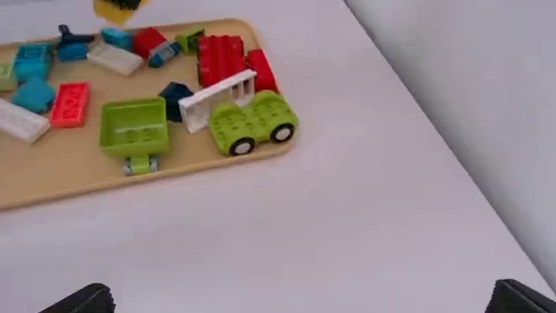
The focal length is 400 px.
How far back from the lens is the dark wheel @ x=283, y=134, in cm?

44.3

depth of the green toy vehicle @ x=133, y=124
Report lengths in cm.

42.4

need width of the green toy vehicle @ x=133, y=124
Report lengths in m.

0.065

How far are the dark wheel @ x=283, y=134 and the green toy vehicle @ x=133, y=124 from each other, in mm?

162

